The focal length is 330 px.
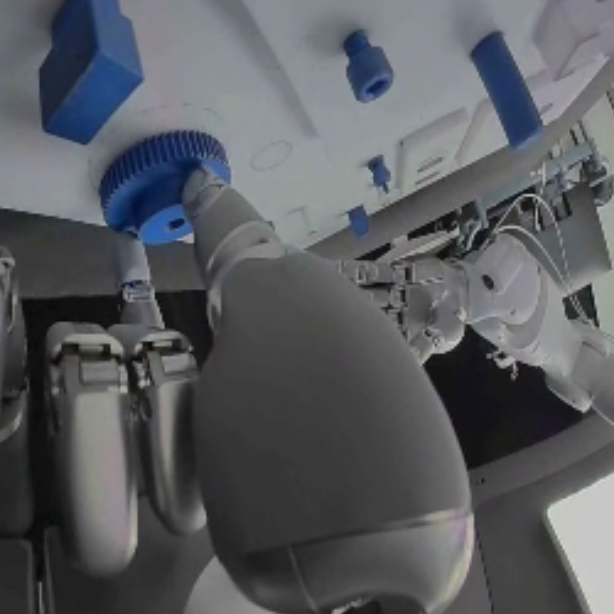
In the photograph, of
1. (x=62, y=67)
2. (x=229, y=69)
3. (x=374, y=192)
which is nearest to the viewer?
(x=62, y=67)

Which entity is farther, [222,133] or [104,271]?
[104,271]

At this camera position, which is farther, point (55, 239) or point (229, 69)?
point (55, 239)

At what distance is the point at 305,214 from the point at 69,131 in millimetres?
237

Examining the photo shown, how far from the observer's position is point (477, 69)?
12.1 cm

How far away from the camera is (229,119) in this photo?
4.72 inches

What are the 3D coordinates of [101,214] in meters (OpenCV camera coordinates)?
(-0.098, -0.036, 0.135)

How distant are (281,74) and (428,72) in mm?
65

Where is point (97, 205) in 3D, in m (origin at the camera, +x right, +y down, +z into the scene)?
(-0.094, -0.038, 0.126)

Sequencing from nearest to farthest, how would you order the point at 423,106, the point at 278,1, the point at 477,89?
the point at 278,1 < the point at 423,106 < the point at 477,89

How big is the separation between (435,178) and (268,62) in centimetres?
27.0

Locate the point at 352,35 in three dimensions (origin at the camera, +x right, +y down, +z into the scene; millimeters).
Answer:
(17, -64, 87)

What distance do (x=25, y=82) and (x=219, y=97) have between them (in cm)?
6.6

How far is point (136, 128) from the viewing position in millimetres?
98

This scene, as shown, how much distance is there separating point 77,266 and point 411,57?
0.212m

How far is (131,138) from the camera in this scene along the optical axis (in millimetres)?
101

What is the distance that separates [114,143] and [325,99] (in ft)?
0.259

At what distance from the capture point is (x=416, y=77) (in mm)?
125

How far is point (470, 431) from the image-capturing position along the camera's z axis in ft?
9.792

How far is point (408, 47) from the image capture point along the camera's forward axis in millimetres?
105

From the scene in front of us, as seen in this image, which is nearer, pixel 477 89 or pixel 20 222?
pixel 20 222

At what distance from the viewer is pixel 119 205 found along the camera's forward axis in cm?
11.4

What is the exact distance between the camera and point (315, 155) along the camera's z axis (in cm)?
18.6
